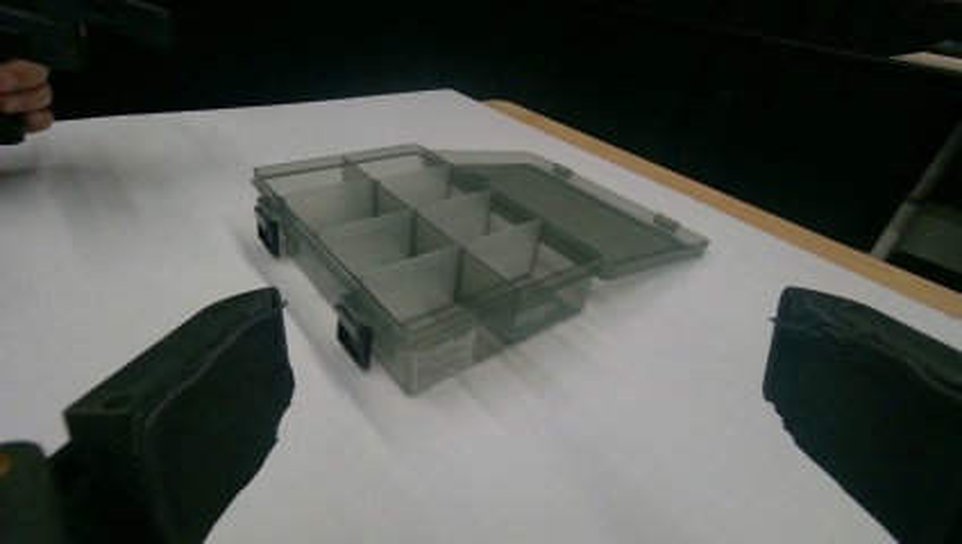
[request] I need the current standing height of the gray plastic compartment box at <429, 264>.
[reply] 4.4 centimetres
